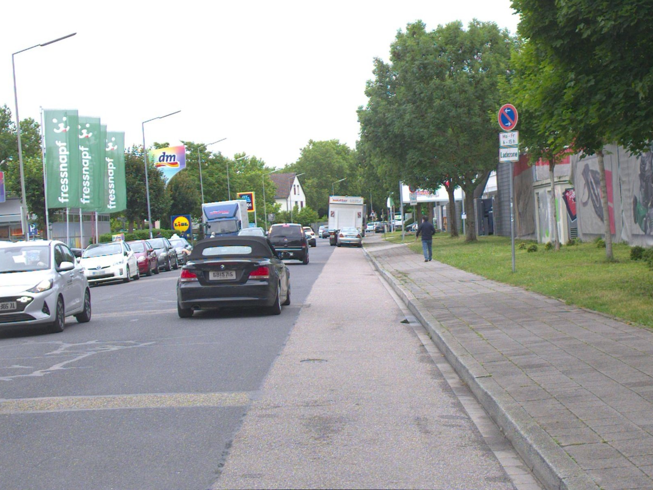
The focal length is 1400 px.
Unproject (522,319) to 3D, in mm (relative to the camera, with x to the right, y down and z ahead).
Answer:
(2634, 992, 18800)

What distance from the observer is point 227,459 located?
8.97 metres

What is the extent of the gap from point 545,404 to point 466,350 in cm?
489

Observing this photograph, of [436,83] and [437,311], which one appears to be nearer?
[437,311]

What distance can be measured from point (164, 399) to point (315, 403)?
1334 mm

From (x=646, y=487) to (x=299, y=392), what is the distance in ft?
18.6

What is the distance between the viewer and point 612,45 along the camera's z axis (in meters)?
20.5

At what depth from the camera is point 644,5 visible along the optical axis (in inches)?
725

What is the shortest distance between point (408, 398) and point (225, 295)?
10616 millimetres

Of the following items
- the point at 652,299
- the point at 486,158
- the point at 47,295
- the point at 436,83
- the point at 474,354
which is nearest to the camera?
the point at 474,354

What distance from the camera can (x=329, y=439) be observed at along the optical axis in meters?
9.99

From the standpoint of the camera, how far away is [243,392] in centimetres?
1262

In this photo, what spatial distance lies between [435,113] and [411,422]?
55.0 meters

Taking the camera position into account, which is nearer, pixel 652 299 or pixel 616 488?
pixel 616 488

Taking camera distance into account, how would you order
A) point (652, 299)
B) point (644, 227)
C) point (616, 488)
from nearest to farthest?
point (616, 488), point (652, 299), point (644, 227)

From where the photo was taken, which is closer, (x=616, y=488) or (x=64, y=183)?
(x=616, y=488)

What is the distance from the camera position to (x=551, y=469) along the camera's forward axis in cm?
811

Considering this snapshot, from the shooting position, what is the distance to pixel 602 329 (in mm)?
16358

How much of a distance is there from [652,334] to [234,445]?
702cm

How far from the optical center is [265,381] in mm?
13440

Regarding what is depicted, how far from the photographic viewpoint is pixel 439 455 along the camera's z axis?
9.29m

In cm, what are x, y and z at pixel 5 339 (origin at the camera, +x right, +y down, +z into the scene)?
(-492, 145, 2142)

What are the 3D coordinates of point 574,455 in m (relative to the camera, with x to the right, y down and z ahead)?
(1.48, 1.25, 8.34)
